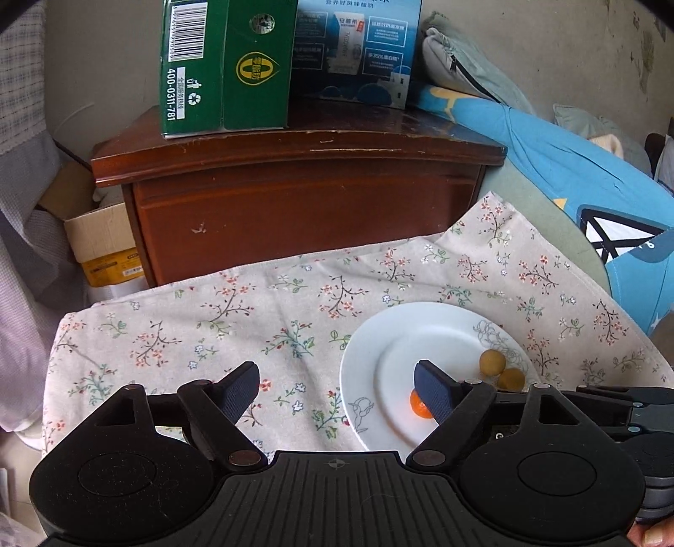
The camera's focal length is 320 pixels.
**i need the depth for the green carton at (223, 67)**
198 mm

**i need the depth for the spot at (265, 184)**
295 mm

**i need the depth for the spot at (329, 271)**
363 mm

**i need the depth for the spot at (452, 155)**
339 mm

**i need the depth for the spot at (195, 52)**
181 mm

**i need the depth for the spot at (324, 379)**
270 mm

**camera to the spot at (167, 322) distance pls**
290 mm

